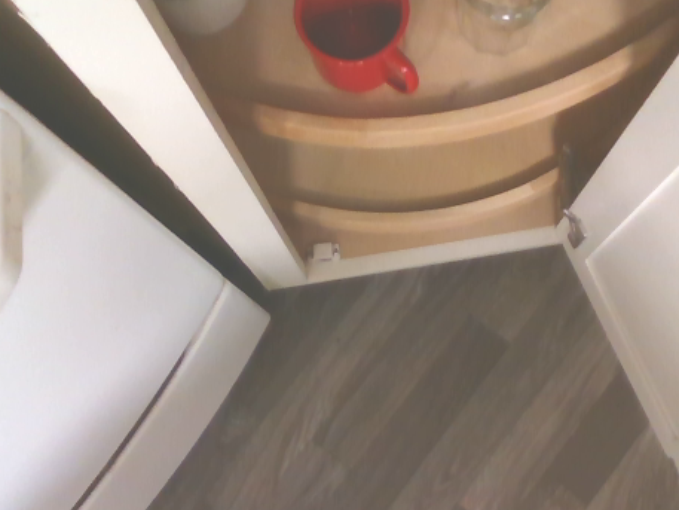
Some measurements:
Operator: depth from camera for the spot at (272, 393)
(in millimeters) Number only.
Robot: 1165
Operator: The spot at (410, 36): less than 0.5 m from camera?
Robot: No.
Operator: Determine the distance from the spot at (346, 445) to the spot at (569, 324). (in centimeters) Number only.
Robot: 33
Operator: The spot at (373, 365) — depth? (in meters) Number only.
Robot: 1.16
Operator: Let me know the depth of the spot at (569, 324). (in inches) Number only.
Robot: 46
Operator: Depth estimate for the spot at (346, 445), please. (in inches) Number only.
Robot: 45
